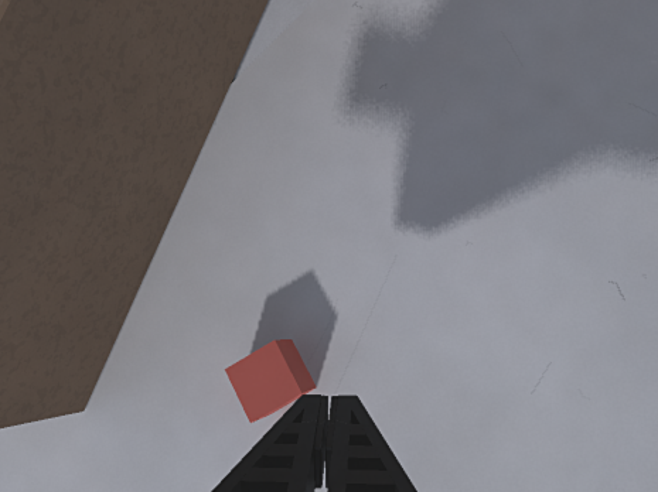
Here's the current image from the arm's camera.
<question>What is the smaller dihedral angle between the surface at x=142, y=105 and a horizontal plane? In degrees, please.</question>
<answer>90</answer>
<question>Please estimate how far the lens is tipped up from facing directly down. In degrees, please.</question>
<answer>16</answer>
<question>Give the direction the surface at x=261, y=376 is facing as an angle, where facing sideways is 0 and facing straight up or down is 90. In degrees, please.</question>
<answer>90</answer>
